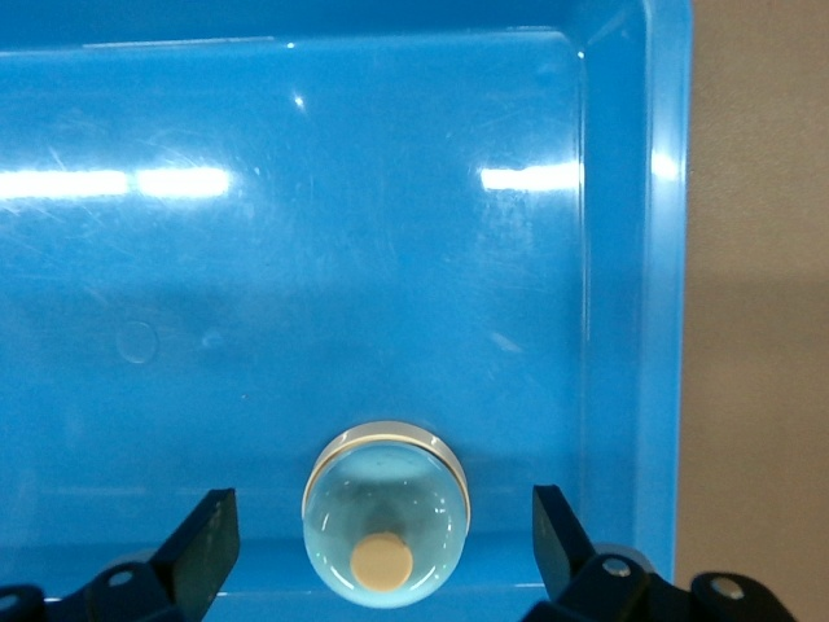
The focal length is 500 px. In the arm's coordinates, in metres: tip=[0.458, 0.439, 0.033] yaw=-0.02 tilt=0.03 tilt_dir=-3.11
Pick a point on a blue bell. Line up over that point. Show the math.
Blue bell: pixel (385, 515)
Where the gripper would land: (386, 486)
Gap right in the image ≈ 0.000 m
Gap up in the image ≈ -0.008 m
Image right, in the arm's axes = (cos(yaw), sin(yaw)) = (cos(-0.02), sin(-0.02)) = (1.000, -0.020)
Image up, in the arm's axes = (-sin(yaw), cos(yaw)) = (0.020, 1.000)
Move = gap right * image right + gap up * image up = 0.000 * (1.000, -0.020) + (-0.008) * (0.020, 1.000) = (0.000, -0.008) m
Target = tip + move = (0.458, 0.439) + (0.000, -0.008) = (0.458, 0.431) m
Length of the move = sqrt(0.000^2 + (-0.008)^2) = 0.008 m
Lined up already (within 0.02 m)? 0.008 < 0.02, so yes
